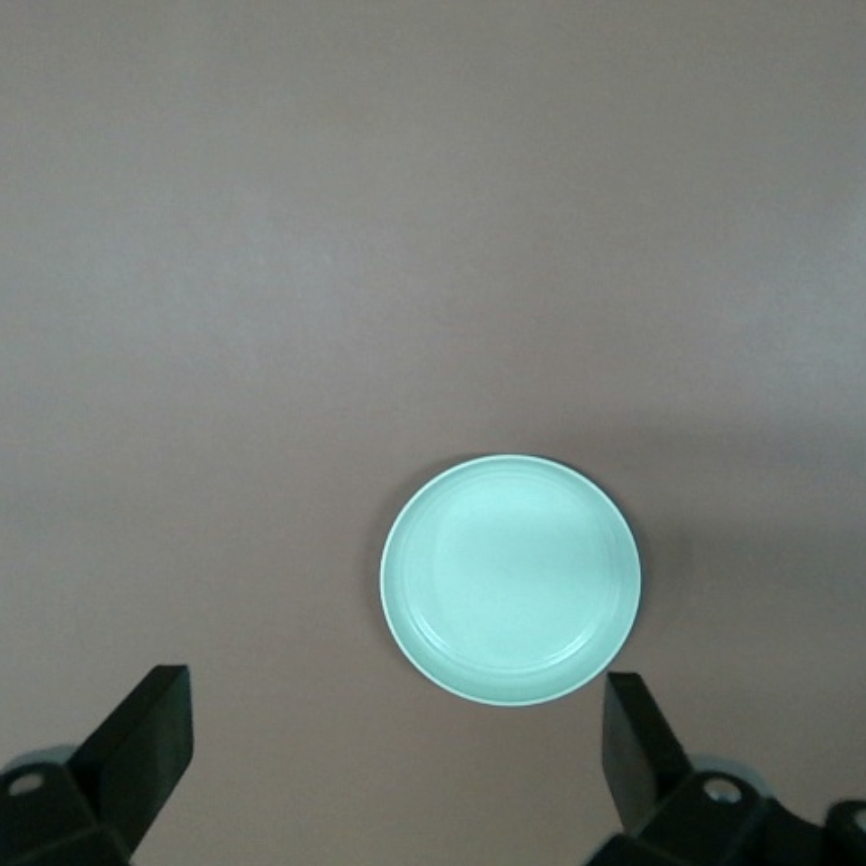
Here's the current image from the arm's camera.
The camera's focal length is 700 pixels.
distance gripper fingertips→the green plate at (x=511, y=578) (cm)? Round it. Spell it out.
forty centimetres

